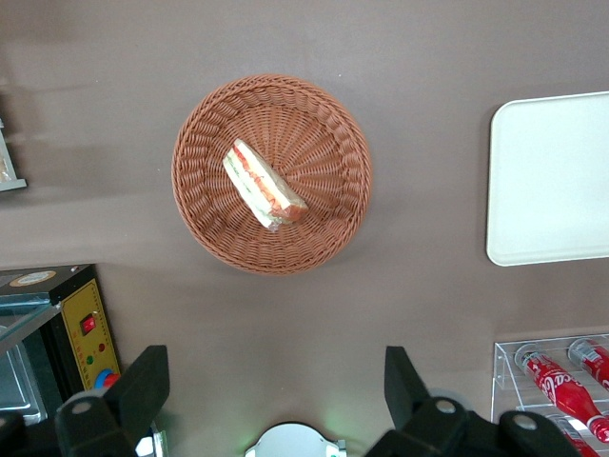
[INFO] estimated 3D distance, the surface at 155,292 to the surface at 432,298: 49 cm
[INFO] sandwich position in the image: 264,187
